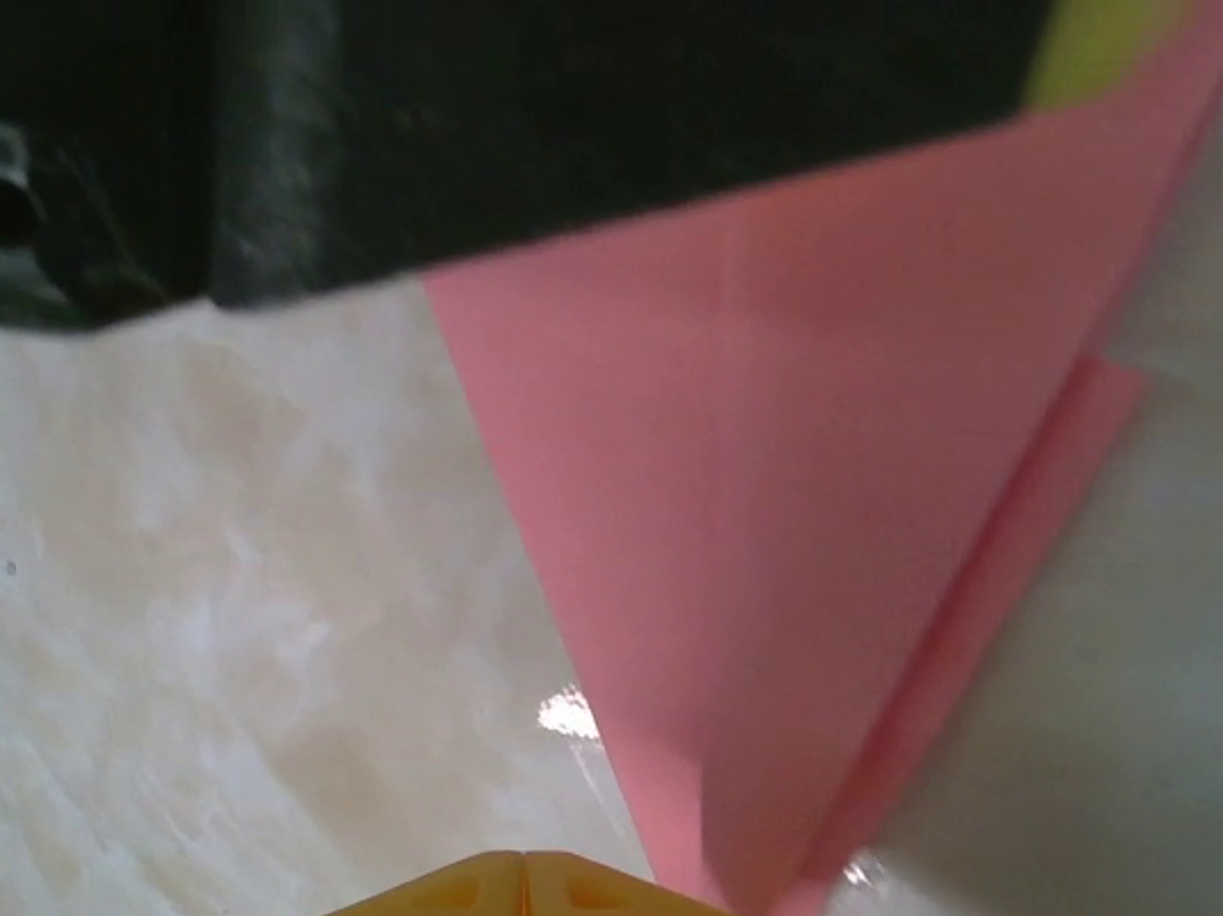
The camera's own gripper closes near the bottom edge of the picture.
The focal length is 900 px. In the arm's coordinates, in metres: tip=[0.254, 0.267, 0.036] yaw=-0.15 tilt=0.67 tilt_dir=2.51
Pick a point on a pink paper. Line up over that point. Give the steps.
Pink paper: at (760, 407)
Spot straight below the gripper: (645, 800)
Offset right in the picture ≈ 0.015 m
Offset up in the picture ≈ 0.051 m
Picture right, in the arm's axes = (cos(yaw), sin(yaw)) = (cos(-0.15), sin(-0.15)) = (0.989, -0.149)
Picture up, in the arm's axes = (-sin(yaw), cos(yaw)) = (0.149, 0.989)
Move = offset right × picture right + offset up × picture up = 0.015 × (0.989, -0.149) + 0.051 × (0.149, 0.989) = (0.022, 0.048) m
New position = tip + move = (0.254, 0.267) + (0.022, 0.048) = (0.276, 0.315) m
Length of the move = √(0.022² + 0.048²) = 0.053 m
Lined up to begin with (within 0.02 m)? 0.053 ≥ 0.02, so no
